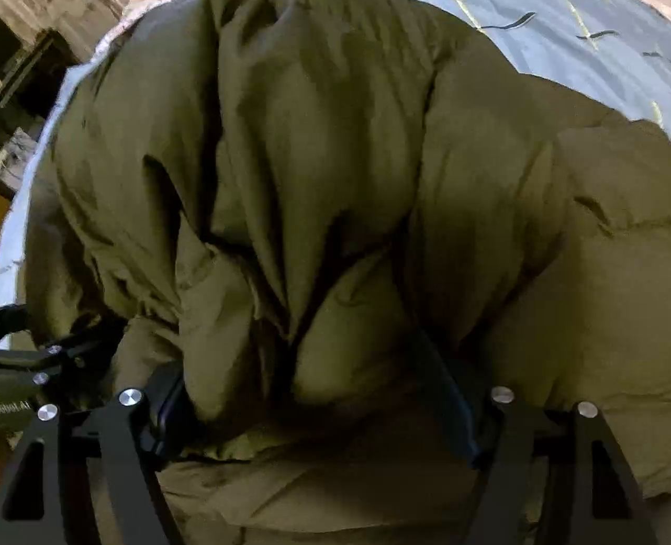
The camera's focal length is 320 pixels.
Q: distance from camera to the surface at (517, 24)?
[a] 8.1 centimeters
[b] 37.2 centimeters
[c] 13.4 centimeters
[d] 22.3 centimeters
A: [d]
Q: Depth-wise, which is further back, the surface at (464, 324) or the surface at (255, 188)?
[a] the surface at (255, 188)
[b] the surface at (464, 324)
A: [b]
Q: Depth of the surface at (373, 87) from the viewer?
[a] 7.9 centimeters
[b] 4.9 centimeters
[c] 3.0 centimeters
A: [a]
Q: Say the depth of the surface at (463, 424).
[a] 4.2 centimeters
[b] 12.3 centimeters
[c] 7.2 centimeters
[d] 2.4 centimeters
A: [c]
